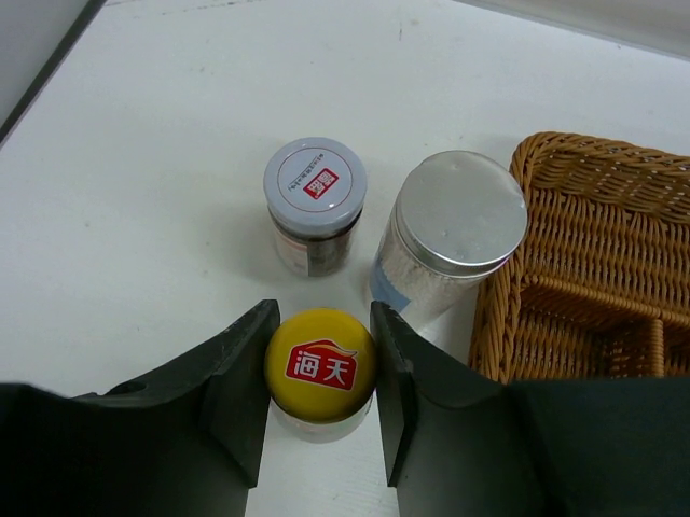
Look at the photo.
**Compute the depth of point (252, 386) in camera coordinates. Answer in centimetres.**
10.8

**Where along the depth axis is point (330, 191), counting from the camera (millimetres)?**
244

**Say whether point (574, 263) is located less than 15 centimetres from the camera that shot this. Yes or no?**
no

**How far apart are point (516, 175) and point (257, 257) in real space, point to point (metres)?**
0.200

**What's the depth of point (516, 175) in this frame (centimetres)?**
29.3

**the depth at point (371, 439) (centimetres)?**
28.6

